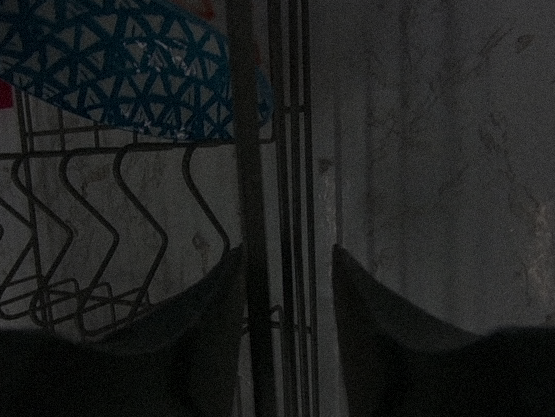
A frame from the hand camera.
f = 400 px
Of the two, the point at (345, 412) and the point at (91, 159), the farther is the point at (91, 159).
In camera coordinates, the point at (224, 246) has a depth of 24.1 centimeters.
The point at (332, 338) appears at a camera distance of 21.8 centimeters.
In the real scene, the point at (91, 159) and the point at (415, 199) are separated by 22.0 centimeters, point to point.
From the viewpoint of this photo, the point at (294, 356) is 22.9 centimeters away.
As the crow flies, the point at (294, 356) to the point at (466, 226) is 11.9 centimeters.
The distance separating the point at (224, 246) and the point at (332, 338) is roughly 8.1 centimeters.
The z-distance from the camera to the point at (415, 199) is 18.9 centimeters.
